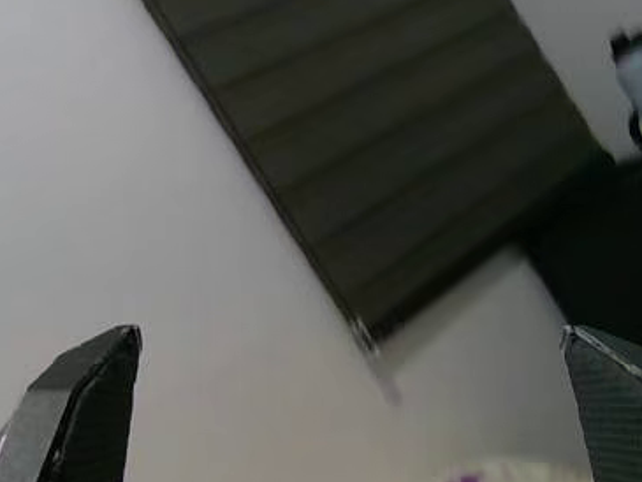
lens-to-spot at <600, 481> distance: 0.109 meters
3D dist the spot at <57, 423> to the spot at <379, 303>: 1.280 meters
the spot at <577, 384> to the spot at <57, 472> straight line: 0.084 meters
